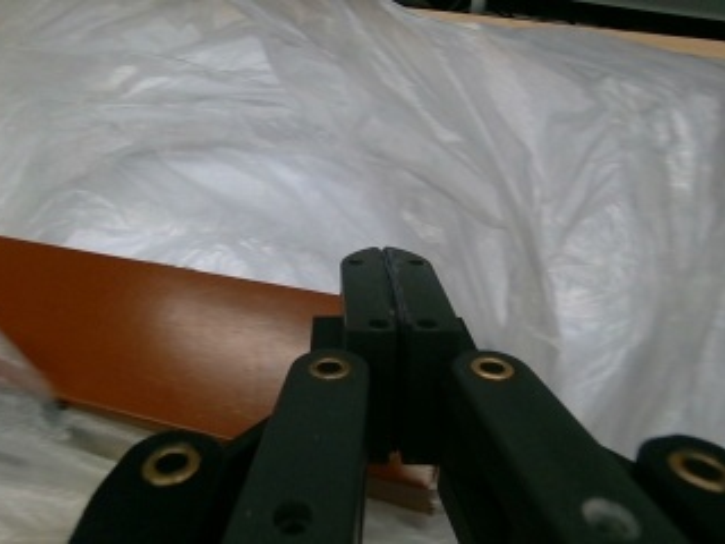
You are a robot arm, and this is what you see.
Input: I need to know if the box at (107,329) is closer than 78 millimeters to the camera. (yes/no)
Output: No
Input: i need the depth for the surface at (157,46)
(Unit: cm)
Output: Roughly 23.5 centimeters
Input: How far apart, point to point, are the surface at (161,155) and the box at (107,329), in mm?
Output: Roughly 163 millimeters
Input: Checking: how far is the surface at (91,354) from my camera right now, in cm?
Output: Roughly 12.7 centimeters
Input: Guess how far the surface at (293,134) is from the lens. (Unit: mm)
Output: Roughly 268 millimeters
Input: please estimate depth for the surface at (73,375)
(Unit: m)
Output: Roughly 0.123 meters
